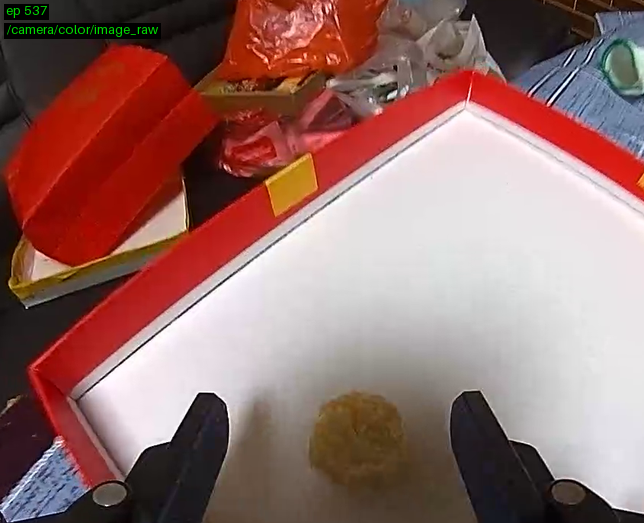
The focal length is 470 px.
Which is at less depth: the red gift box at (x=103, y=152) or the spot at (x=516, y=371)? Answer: spot at (x=516, y=371)
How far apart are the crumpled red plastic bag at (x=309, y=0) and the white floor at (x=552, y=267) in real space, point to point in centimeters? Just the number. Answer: 63.9
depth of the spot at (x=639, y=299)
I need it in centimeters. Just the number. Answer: 17.4
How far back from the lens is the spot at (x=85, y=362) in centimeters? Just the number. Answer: 15.0
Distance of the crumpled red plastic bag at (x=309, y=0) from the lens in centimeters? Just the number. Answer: 65.8
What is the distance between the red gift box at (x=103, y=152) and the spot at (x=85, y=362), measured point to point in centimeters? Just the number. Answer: 49.7
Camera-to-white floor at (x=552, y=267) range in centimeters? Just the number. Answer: 18.7
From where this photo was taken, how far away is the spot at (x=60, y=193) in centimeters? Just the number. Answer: 55.0
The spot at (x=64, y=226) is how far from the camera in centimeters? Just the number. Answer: 57.8
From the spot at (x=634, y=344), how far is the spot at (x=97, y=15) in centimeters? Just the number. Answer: 94.2
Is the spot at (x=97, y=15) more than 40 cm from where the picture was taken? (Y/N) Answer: Y
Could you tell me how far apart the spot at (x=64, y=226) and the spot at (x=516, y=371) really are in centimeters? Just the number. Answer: 60.5
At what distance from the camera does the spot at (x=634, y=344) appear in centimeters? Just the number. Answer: 16.0
